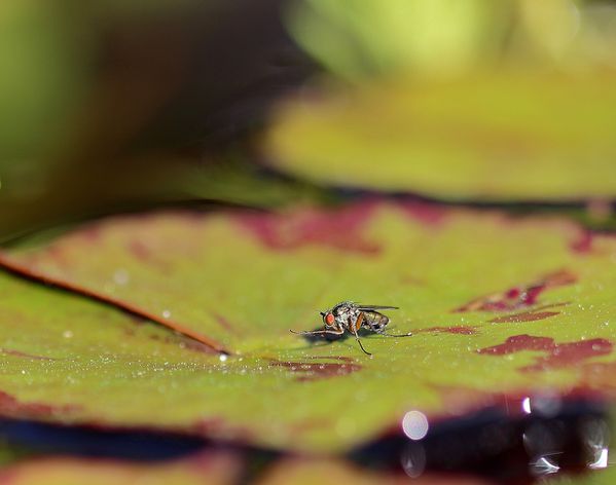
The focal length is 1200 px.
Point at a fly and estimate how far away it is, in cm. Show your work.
Position in the image: (354, 321)
Opposite edges: (291, 330), (409, 332)
Size in pixels = sqrt((409 - 291)**2 + (332 - 330)**2) = 118 px
True size ~ 1.0 cm
Depth = focal length * true size / size in pixels = 1200 * 1.0 / 118 = 10.2 cm
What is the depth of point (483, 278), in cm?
11.1
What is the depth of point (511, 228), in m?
0.122
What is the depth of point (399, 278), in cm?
11.3
